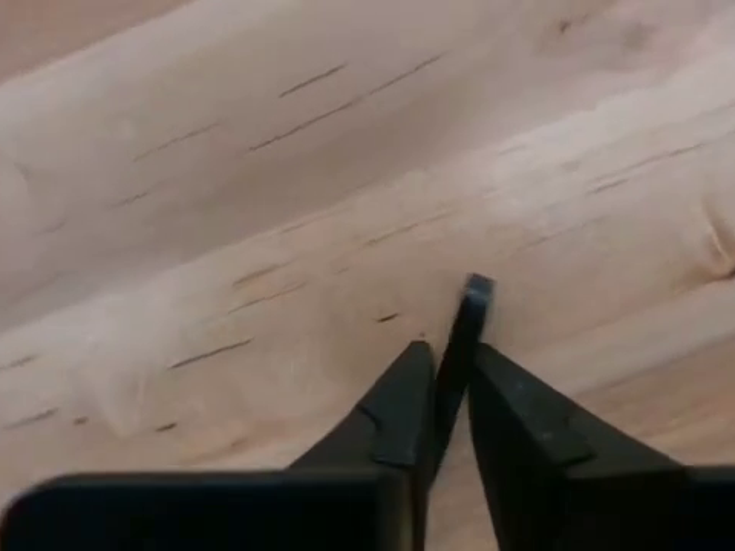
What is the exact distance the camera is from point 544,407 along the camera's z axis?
0.072 m

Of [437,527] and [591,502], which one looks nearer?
[591,502]

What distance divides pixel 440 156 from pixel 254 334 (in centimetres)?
5.1

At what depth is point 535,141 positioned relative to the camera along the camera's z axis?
3.56 inches

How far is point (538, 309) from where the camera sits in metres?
0.099

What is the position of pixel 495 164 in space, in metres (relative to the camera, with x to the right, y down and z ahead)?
(0.024, -0.021, 0.092)

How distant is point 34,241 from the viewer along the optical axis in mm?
100

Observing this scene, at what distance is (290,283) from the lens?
0.100 m

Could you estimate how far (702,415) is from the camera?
10.3cm

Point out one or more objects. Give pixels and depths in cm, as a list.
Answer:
- thin dark strip [475, 312]: 9.8 cm

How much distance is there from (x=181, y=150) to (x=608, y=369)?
9.6 centimetres

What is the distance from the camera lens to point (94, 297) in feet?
0.337

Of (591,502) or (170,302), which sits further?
(170,302)

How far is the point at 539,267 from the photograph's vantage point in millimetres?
96

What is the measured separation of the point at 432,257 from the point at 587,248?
1.21 inches

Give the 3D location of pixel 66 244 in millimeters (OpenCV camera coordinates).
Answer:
(-58, -6, 100)
